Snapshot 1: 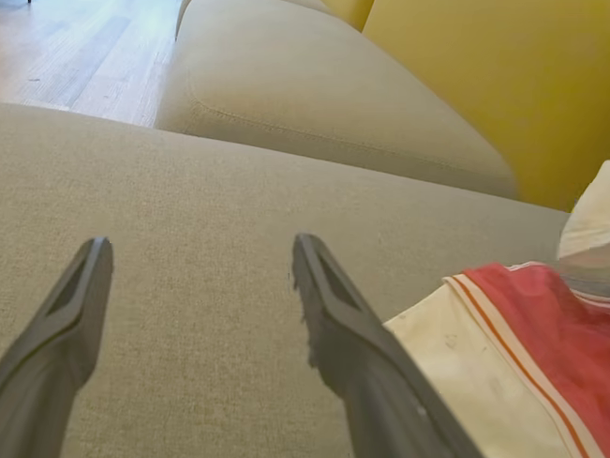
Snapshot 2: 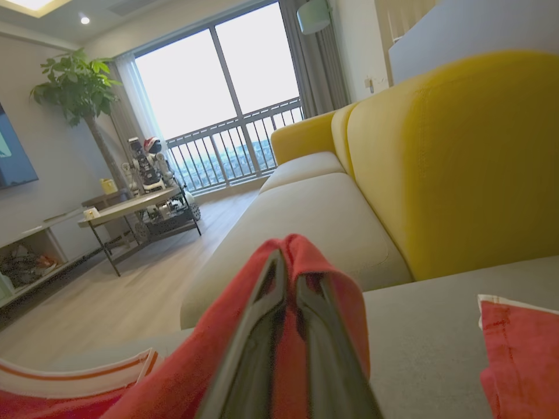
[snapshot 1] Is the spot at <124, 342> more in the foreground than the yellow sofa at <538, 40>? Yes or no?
Yes
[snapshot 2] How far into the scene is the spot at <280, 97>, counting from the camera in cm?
380.8 cm
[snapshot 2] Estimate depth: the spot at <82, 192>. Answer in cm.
308.9 cm
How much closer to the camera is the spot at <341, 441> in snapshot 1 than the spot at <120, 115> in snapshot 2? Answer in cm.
371.6 cm
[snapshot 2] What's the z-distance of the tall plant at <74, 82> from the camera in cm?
300.7 cm
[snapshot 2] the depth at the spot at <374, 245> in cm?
66.9 cm
